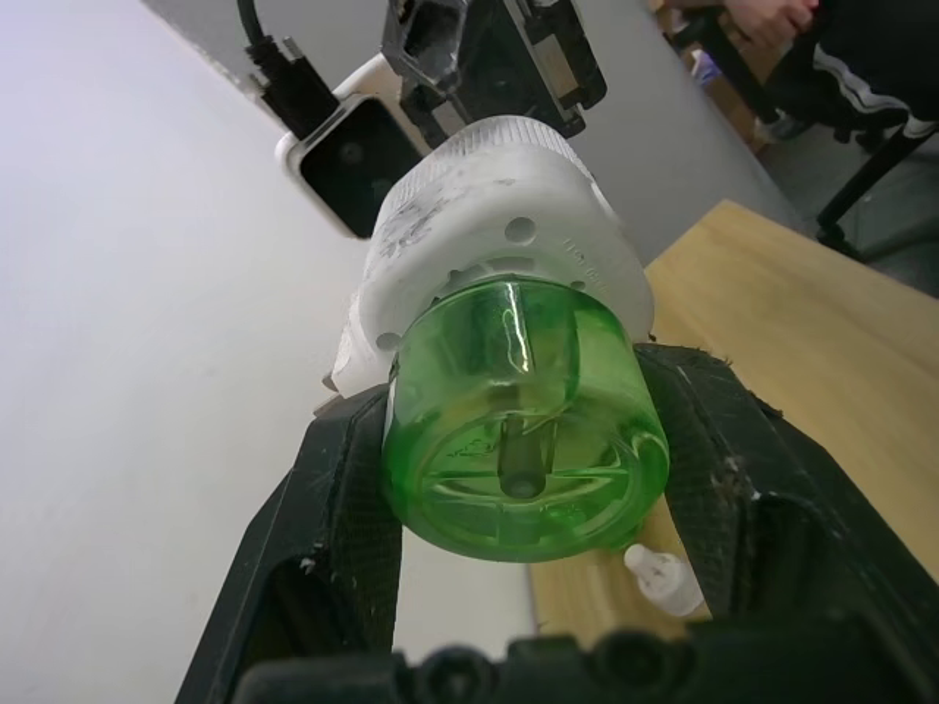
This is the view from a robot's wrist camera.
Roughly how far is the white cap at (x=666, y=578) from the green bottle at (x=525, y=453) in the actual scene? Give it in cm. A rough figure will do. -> 30 cm
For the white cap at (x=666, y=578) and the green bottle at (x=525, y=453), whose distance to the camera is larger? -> The white cap
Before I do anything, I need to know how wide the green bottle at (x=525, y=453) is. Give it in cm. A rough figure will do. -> 4 cm
